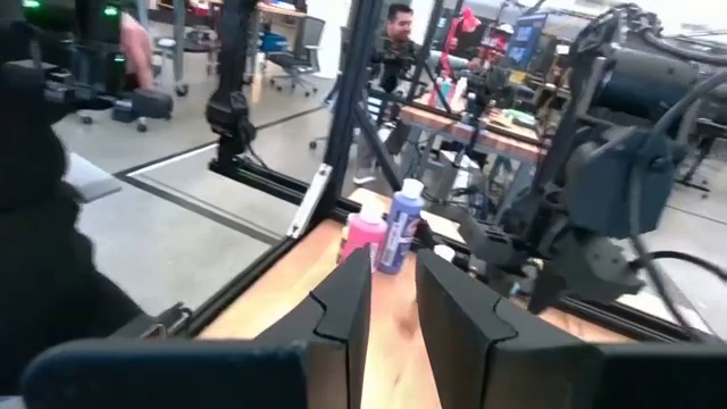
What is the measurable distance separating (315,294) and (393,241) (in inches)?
20.78

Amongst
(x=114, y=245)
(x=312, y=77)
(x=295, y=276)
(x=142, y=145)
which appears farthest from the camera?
(x=312, y=77)

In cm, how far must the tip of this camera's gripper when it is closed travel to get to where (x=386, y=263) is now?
51.6

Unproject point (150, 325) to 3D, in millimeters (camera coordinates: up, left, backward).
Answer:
(-123, 210, -364)

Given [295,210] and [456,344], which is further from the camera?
[295,210]

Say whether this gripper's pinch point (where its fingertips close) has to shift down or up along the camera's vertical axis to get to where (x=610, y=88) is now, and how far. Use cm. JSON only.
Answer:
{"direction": "up", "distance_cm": 11.2}

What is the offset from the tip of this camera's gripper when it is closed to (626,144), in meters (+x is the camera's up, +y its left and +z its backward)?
(0.060, -0.182, -0.157)

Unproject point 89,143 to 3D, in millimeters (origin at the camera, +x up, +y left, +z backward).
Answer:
(405, 1913, -2567)

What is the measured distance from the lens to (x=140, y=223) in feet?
6.322

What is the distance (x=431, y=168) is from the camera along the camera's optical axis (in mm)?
3344

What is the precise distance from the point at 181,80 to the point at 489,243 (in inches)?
159.34

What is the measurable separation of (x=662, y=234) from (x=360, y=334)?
4.466 m

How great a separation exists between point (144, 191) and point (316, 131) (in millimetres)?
2050

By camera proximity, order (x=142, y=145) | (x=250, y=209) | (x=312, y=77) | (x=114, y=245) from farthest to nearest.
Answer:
(x=312, y=77), (x=142, y=145), (x=250, y=209), (x=114, y=245)

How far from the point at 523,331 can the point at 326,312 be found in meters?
0.034

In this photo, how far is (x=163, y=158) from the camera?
2608 millimetres

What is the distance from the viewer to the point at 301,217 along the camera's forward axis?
0.670 metres

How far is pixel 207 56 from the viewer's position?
414.3 centimetres

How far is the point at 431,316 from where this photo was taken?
91 mm

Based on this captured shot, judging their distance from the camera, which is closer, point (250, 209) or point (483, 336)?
point (483, 336)

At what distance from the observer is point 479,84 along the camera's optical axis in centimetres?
190.5

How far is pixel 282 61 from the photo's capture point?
503.5 cm

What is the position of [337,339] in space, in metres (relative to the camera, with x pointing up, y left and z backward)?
(-0.022, 0.004, -0.059)

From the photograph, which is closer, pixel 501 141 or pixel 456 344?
pixel 456 344

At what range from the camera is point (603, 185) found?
27.7 cm

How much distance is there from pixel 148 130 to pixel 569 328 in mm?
3272

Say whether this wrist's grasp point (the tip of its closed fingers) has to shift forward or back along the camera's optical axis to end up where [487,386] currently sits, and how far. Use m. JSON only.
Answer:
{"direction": "back", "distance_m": 0.047}
